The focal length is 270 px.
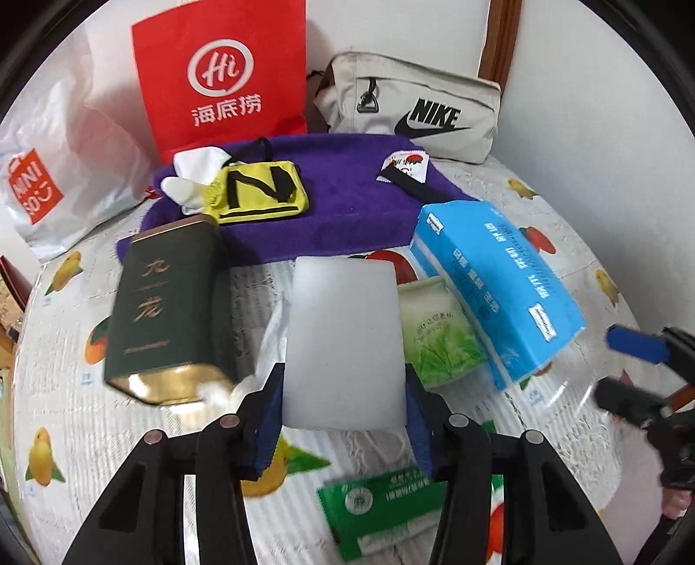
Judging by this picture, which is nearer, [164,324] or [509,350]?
[164,324]

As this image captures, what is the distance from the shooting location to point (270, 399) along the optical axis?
8.9 centimetres

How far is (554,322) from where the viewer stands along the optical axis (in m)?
0.143

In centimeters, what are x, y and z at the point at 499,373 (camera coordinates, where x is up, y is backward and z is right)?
(-5.3, -16.8, 11.6)

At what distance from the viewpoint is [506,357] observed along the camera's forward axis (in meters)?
0.157

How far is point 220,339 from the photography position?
0.145 meters

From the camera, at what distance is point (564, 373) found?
180 mm

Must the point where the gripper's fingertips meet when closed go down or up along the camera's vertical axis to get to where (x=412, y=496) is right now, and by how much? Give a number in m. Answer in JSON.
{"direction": "down", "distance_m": 0.084}

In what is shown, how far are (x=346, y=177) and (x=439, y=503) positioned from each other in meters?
0.347

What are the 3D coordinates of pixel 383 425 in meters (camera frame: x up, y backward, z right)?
(-0.049, -0.097, 0.016)

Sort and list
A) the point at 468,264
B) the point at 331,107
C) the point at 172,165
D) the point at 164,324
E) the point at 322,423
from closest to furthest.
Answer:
the point at 322,423 < the point at 164,324 < the point at 468,264 < the point at 172,165 < the point at 331,107

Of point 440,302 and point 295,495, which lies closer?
point 295,495

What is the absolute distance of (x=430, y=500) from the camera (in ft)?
0.408

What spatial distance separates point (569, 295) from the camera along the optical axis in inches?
6.31

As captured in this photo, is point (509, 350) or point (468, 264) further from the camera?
point (468, 264)

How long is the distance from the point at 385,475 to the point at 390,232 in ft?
0.642

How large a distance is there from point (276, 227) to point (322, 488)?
191 mm

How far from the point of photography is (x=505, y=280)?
162mm

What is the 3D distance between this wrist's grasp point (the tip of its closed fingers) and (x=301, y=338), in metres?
0.034

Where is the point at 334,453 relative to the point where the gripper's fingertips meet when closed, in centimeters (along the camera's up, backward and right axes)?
(-6.0, -1.7, -0.5)

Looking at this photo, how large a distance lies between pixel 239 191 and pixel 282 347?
0.162m

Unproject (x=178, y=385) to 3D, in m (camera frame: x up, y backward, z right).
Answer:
(-0.048, -0.128, -0.095)

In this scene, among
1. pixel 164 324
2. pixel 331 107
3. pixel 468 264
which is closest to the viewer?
pixel 164 324

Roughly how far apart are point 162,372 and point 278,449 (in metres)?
0.085

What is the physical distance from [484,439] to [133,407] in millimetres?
222

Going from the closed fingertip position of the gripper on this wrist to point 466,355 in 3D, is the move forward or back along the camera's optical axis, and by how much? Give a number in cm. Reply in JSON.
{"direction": "forward", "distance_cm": 3.4}

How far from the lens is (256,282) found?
0.217 metres
